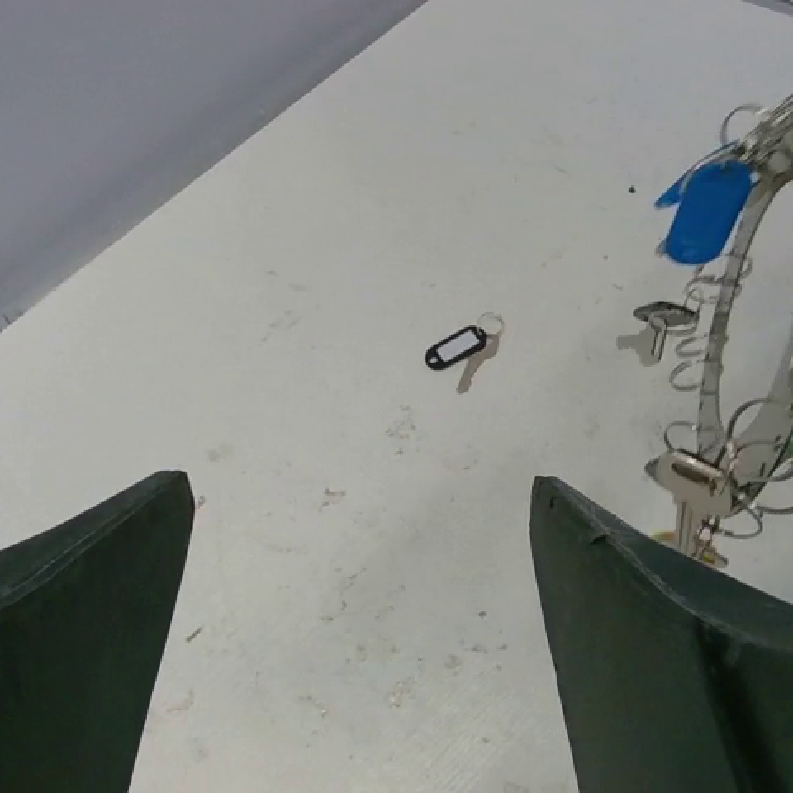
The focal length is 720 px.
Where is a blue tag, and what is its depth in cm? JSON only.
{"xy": [709, 199], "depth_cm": 24.7}
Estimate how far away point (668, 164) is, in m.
0.571
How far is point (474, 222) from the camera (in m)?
0.583
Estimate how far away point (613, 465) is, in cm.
45.6
